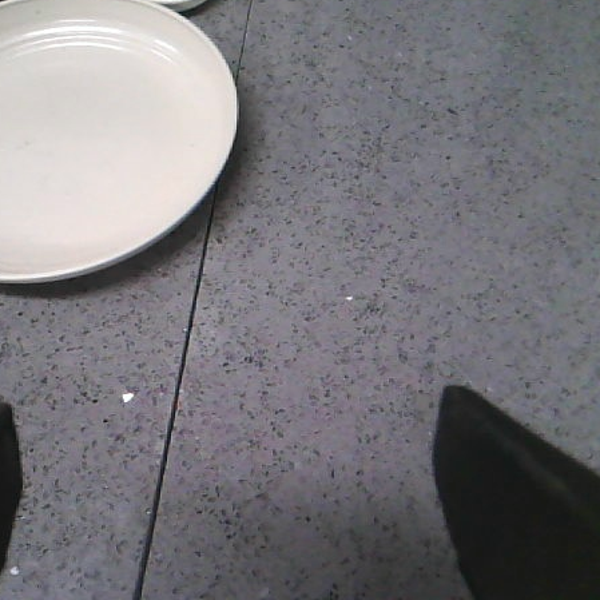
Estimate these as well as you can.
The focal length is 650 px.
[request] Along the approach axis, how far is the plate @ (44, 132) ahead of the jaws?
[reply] Approximately 27.0 cm
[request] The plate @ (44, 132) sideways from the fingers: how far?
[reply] Left by 10.0 cm
